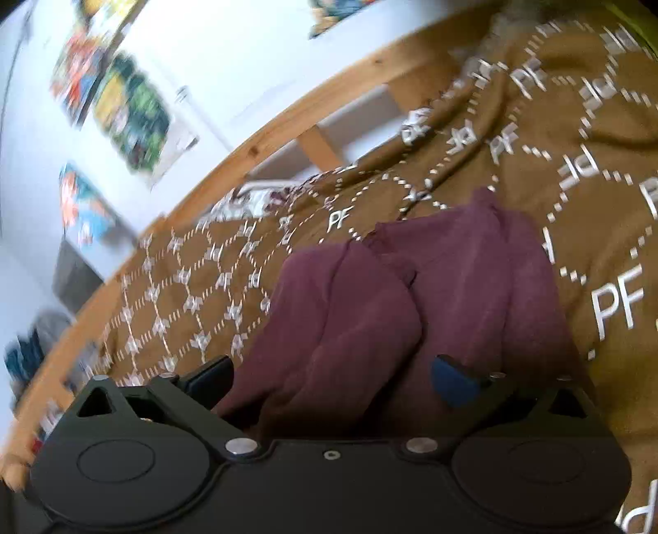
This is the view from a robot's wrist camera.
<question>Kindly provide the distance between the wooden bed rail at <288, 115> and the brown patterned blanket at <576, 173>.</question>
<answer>approximately 46.1 cm</answer>
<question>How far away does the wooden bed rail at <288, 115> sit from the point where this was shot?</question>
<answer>approximately 47.3 cm</answer>
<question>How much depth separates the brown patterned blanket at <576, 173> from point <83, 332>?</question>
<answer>approximately 38.6 cm</answer>
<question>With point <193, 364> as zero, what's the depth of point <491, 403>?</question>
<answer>approximately -33.3 cm</answer>
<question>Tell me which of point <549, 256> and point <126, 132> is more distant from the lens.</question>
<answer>point <126, 132></answer>
